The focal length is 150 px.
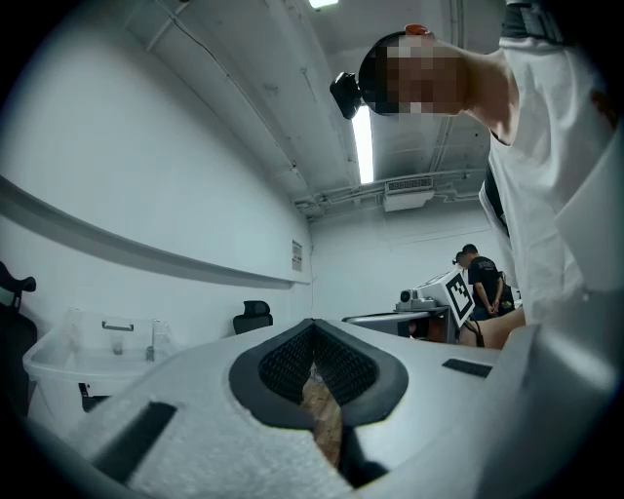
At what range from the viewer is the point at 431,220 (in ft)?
7.167

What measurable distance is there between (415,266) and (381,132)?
2101mm

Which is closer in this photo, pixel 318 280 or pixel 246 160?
pixel 246 160

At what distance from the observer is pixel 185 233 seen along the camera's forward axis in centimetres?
93.4

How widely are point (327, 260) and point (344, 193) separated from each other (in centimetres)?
127.9

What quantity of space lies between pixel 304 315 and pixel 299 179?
222.6 centimetres

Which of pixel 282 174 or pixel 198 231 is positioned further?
pixel 282 174

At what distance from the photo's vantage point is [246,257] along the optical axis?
1481 mm

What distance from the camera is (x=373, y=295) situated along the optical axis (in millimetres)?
2338

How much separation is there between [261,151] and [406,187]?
2.109 metres

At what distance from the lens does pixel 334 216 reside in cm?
294.5

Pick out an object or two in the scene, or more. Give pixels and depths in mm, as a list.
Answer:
- strip light [363,147]: 1344 mm

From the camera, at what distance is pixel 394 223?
2453 millimetres

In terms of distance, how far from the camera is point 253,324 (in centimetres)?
134.9

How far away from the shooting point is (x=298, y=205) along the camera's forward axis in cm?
262.3

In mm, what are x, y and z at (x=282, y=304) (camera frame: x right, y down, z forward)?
(-380, 810, 2070)

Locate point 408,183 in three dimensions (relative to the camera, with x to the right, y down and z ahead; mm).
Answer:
(1506, -994, 1881)

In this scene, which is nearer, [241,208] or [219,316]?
[219,316]
